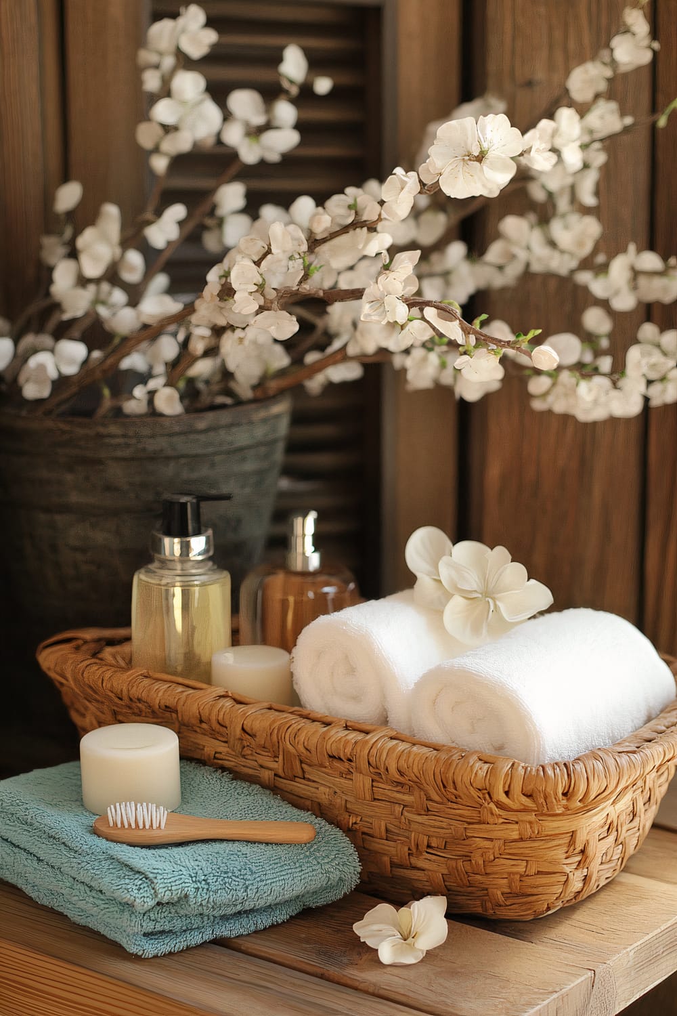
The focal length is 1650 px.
what is distance of the white terry towel roll located at x=368, y=658 to the camera
In cm, please. Digits only.
114.7

How much further from the camera does the brown glass bottle located at x=292, y=591 appear to be than the wooden brush located at x=189, y=827? In cm, please. Digits only.
17.5

What's the distance to the black pump dispenser located at x=186, y=513 from the camera position? In cm, please. Digits only.
122.5

Estimate the camera's range to the soap dispenser bottle located at x=181, y=595. In cm, please. Digits only.
123.4

From where this photo was taken, how far away is the small ivory candle located at x=130, y=766? In cm, please. Digits only.
111.5

